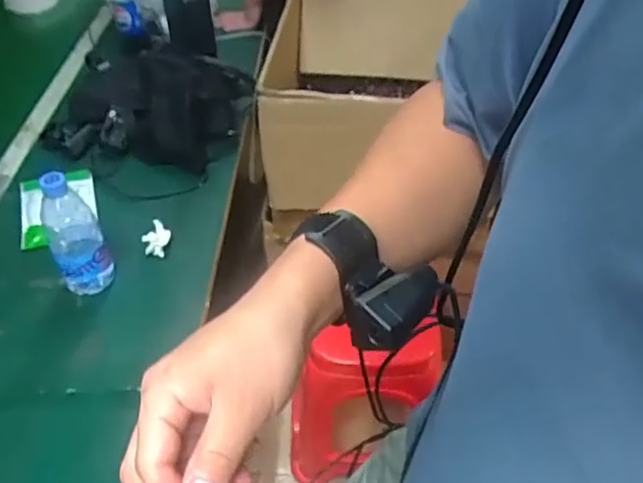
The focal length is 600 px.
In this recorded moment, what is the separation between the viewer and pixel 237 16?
5.225ft

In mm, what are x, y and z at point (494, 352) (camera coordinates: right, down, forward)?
(88, 57, 302)

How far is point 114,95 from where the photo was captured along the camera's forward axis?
4.120 feet

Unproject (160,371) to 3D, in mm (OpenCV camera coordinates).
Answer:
(-86, 69, 322)

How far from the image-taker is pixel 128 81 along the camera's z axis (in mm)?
1244

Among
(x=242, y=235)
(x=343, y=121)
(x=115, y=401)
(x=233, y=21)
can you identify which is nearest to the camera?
(x=115, y=401)

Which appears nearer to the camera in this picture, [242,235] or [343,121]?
[343,121]

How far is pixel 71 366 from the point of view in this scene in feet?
2.829

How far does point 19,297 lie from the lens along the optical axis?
94.0 cm

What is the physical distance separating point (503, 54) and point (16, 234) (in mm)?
935

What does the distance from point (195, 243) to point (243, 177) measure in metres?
0.329

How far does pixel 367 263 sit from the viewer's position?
1.224 feet

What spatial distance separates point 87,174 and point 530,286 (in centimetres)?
101.4

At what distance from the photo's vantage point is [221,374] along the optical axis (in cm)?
31.4

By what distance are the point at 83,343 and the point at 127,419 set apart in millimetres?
177

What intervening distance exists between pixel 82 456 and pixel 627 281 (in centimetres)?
69.1

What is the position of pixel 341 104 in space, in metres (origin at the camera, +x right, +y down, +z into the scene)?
(0.034, -0.231, 1.023)

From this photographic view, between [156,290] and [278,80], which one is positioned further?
[278,80]

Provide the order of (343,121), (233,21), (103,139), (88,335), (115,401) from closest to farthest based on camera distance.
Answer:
(115,401) → (88,335) → (343,121) → (103,139) → (233,21)

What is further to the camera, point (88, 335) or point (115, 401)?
point (88, 335)

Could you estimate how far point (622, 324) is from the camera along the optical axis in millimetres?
229

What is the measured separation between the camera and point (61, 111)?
1.205 meters

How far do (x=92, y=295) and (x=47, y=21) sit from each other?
1.147m
